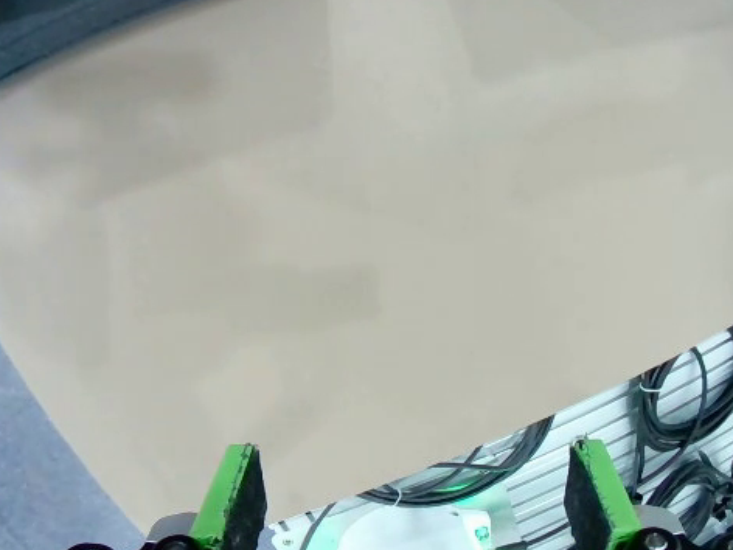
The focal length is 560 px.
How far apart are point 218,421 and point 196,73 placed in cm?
18.6

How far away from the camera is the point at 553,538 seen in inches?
23.17

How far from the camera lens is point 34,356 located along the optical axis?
27.2cm

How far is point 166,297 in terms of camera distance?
274 millimetres

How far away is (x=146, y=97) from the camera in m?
0.24

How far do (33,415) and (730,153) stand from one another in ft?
5.05

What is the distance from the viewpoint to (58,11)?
0.16m

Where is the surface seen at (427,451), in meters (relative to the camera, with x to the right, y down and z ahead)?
(0.037, 0.109, 0.334)

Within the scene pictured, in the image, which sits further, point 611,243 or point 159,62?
point 611,243

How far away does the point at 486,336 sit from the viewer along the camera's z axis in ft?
1.02

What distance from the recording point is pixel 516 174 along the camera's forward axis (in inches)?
10.95

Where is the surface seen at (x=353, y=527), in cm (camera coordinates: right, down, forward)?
(-1.5, 24.9, 51.8)

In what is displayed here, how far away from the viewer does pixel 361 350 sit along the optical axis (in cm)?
30.2

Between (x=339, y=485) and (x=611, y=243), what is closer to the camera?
(x=611, y=243)

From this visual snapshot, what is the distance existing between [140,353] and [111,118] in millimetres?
123

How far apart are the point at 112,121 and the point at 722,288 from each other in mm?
381

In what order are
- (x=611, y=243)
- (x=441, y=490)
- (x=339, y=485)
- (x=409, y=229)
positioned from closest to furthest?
(x=409, y=229), (x=611, y=243), (x=339, y=485), (x=441, y=490)

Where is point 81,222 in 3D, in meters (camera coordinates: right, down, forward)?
(-0.141, -0.027, 0.253)

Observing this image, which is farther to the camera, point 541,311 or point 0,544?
point 0,544

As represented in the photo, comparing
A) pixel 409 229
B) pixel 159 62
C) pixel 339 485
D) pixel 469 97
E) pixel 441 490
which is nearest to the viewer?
pixel 159 62

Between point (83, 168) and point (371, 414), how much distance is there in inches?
8.09

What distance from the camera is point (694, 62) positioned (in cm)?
26.7

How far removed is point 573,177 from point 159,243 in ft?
0.71
